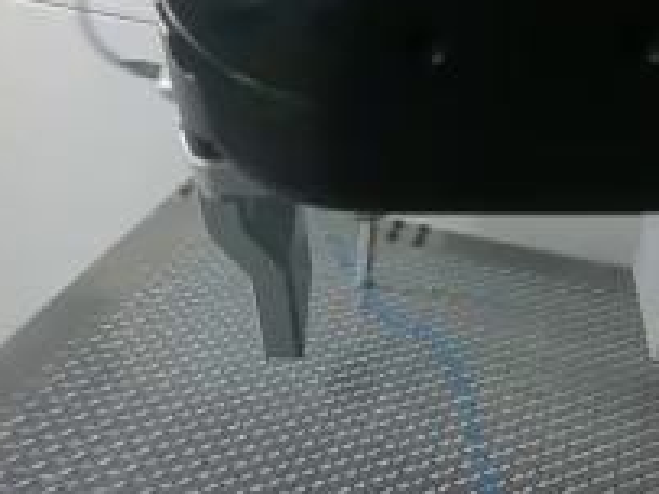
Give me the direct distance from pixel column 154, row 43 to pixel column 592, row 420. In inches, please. Around 41.7 in.
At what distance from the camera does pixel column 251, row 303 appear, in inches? Around 36.5 in.
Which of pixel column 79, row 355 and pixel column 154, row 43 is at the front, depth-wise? Pixel column 79, row 355.
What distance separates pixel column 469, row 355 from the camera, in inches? Around 34.5 in.
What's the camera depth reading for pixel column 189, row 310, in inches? Around 35.9 in.
